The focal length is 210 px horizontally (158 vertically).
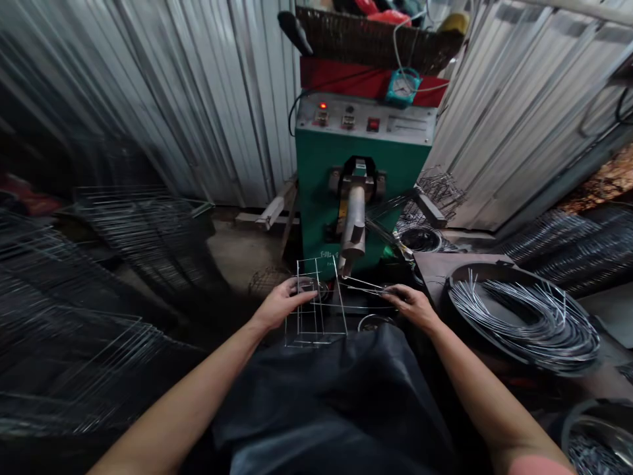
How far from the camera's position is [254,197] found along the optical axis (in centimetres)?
149.9

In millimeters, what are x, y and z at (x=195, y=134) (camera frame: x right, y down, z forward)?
(-591, -686, 1208)

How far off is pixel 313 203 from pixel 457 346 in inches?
23.89

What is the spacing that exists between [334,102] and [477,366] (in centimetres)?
77.0

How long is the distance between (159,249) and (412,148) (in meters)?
0.909

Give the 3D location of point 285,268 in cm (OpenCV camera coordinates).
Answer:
(-17.9, 24.8, 131.4)

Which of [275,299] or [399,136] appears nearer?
[275,299]

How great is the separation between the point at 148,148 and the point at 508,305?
1.901 m

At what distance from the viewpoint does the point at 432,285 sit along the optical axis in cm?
66.2

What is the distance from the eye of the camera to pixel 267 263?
130.4cm

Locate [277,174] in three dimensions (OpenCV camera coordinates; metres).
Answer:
(-0.214, -0.488, 1.309)

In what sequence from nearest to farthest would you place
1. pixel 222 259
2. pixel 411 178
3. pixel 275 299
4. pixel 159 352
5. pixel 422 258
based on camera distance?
pixel 275 299, pixel 411 178, pixel 159 352, pixel 422 258, pixel 222 259

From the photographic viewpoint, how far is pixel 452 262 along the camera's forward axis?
2.578 feet

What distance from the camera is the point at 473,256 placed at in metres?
0.806

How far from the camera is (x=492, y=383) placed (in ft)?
0.856

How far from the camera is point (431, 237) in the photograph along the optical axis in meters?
1.108

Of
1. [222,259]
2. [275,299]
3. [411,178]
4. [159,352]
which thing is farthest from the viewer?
[222,259]

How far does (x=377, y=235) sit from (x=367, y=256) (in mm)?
184

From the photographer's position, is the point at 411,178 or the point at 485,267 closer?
the point at 411,178

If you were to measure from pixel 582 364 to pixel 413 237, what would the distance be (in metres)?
0.866

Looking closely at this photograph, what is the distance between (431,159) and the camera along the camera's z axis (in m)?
1.080

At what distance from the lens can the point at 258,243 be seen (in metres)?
1.510

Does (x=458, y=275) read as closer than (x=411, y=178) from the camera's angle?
No
